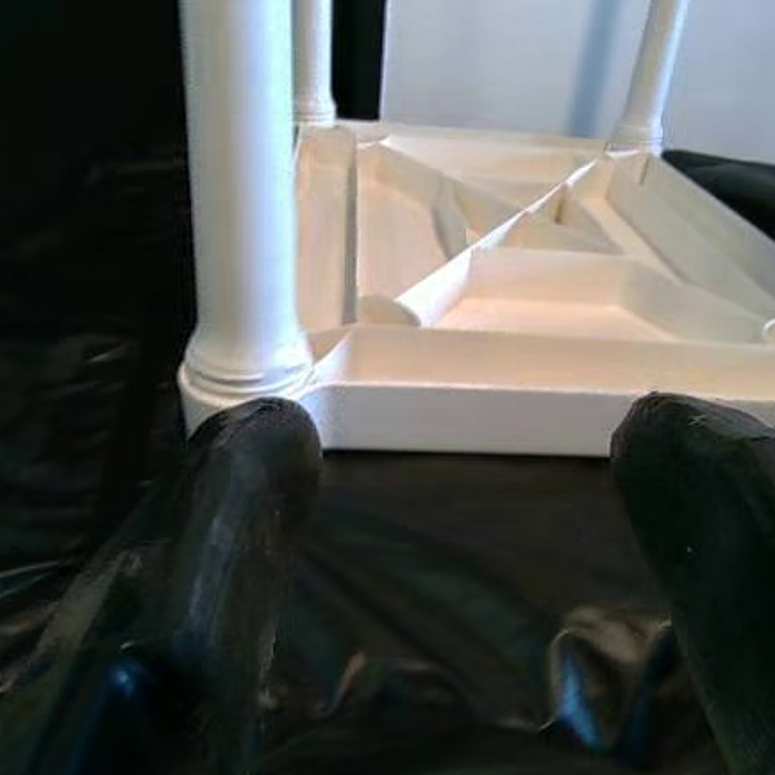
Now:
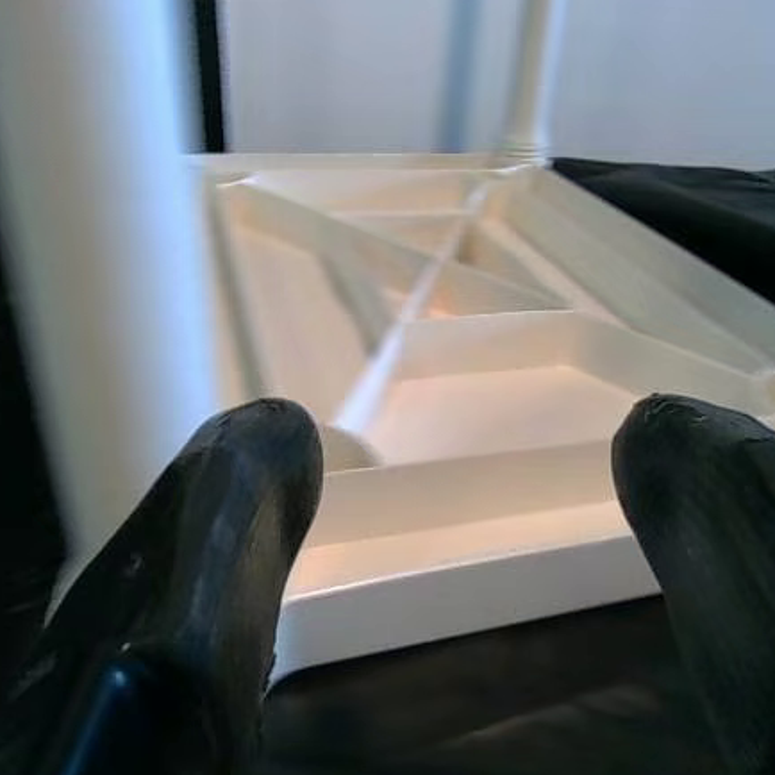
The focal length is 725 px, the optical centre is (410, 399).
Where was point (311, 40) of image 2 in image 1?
[462, 31]
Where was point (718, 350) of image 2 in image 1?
[750, 303]
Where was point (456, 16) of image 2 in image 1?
[598, 15]
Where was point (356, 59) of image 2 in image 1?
[501, 51]
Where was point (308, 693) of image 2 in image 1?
[334, 454]
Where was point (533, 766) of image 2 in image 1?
[476, 518]
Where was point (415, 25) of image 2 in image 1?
[558, 22]
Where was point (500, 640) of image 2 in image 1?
[482, 453]
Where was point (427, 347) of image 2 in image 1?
[490, 269]
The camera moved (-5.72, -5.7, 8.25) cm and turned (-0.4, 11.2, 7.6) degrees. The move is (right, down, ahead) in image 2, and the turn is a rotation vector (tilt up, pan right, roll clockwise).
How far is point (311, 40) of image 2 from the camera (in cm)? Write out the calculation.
In image 1: (462, 31)
Lens distortion: small
Corrected for the turn = (462, 31) rotated by (0.4, -11.2, -7.6) degrees = (270, 26)
Shift in x = 270 − 311 = -41 px
Pixels from centre = 270 − 410 = -140 px
Depth = (focal length × move right − pixels from centre × move ahead) ÷ shift = (725 × (-5.72) − (-140) × 8.25) ÷ (-41) = (-4147 − (-1155)) ÷ (-41) = -2992 ÷ (-41) = 73.0 cm
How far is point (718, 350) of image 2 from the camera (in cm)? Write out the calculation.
In image 1: (750, 303)
Lens distortion: small
Corrected for the turn = (750, 303) rotated by (0.4, -11.2, -7.6) degrees = (576, 272)
Shift in x = 576 − 718 = -142 px
Pixels from centre = 576 − 410 = 166 px
Depth = (focal length × move right − pixels from centre × move ahead) ÷ shift = (725 × (-5.72) − 166 × 8.25) ÷ (-142) = (-4147 − 1369.5) ÷ (-142) = -5516.5 ÷ (-142) = 38.8 cm
